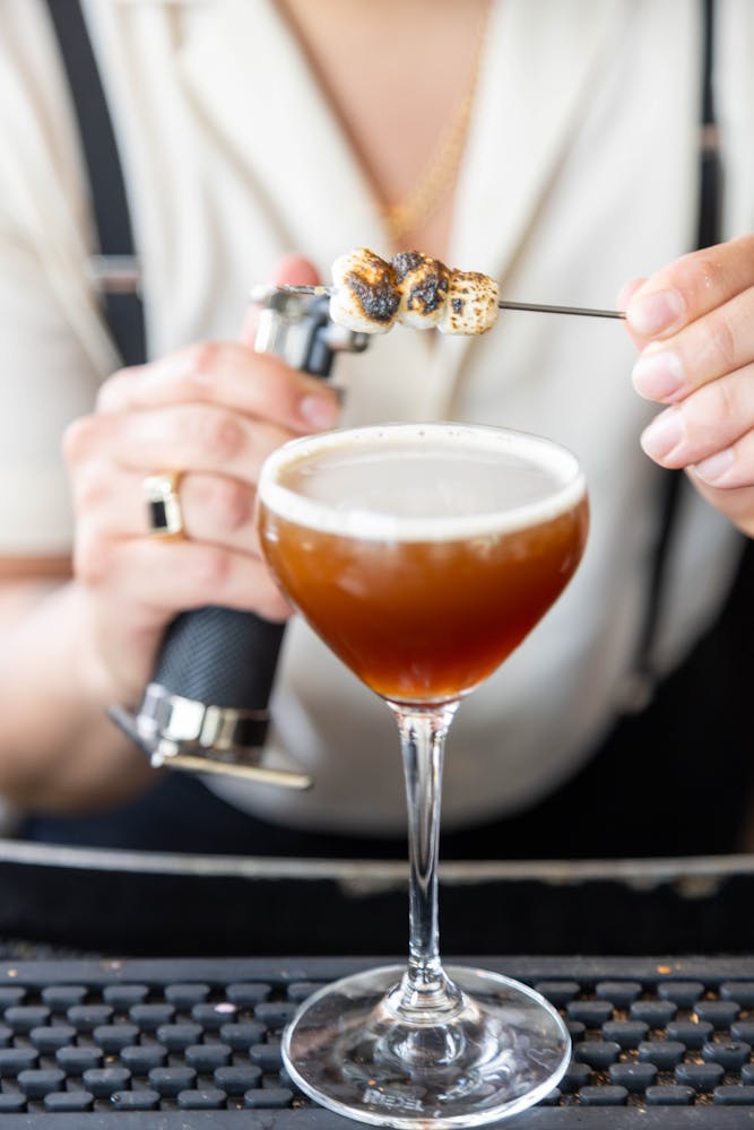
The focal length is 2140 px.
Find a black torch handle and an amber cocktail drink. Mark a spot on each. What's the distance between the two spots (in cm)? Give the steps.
Black torch handle: pixel (234, 634), depth ≈ 64.5 cm
Amber cocktail drink: pixel (423, 644), depth ≈ 52.1 cm
Difference in the image plane ≈ 5.4 cm
Depth difference = 64.5 - 52.1 = 12.4 cm
Distance = √(difference in the image plane² + depth difference²) = √(5.4² + 12.4²) = 13.5 cm
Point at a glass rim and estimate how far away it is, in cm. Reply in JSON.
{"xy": [419, 524], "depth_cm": 50.1}
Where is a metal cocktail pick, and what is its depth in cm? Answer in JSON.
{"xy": [503, 303], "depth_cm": 54.0}
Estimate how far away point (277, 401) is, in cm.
63.6
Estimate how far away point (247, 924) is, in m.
0.64
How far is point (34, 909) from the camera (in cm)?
63.6
